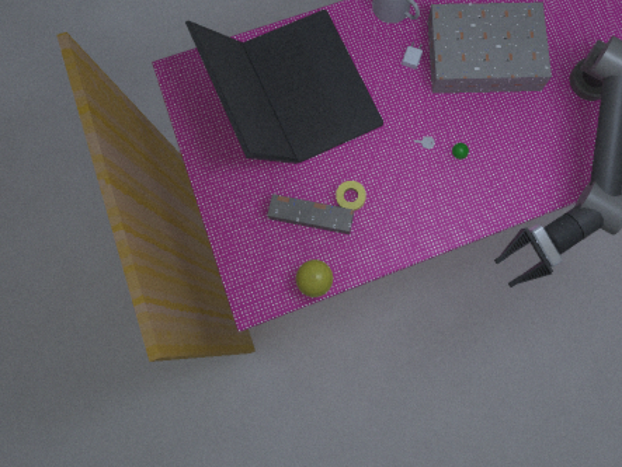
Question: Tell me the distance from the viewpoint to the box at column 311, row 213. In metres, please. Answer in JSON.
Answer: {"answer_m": 1.37}

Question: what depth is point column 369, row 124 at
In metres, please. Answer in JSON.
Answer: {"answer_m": 1.43}

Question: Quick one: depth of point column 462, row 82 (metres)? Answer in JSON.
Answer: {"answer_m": 1.37}

